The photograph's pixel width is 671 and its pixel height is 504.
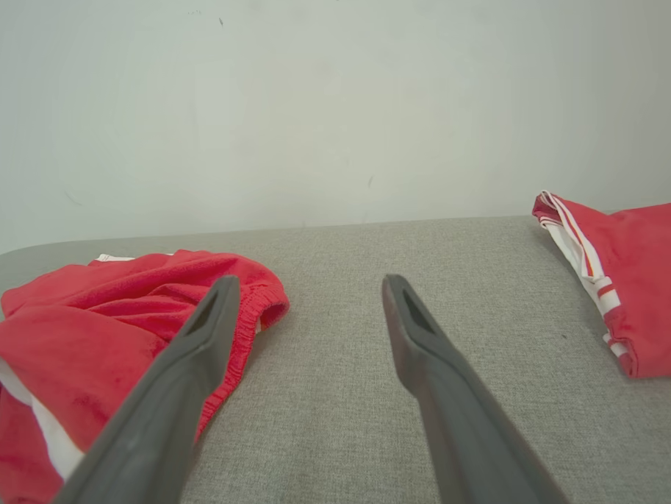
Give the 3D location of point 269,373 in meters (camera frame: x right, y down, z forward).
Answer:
(-0.040, 0.075, 0.223)

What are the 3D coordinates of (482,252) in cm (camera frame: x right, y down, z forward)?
(12.8, 0.1, 31.7)

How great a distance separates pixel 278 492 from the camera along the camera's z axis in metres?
0.166

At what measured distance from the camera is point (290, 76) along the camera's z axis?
1.615ft

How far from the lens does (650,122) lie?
1.481 ft

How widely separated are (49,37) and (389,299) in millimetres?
705

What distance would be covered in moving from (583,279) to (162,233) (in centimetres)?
63.3

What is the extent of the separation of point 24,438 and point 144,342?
0.234 feet

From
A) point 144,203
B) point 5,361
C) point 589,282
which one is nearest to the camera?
point 5,361

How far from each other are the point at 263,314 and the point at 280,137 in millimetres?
365

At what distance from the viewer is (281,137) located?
1.758 feet

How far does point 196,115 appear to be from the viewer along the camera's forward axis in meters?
0.539

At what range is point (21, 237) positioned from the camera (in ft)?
2.392

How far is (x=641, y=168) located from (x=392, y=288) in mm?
556

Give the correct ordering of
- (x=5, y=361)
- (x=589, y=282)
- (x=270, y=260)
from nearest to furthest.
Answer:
1. (x=5, y=361)
2. (x=589, y=282)
3. (x=270, y=260)

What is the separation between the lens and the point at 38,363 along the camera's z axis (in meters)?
0.154

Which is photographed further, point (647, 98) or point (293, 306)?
point (647, 98)

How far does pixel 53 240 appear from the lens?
0.716m

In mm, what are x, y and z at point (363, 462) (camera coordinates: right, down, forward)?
(14, 100, 173)

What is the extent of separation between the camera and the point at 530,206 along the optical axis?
0.528 meters

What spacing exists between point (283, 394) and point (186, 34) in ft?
1.656

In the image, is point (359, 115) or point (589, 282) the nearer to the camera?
point (589, 282)

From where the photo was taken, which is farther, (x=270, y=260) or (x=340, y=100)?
(x=340, y=100)
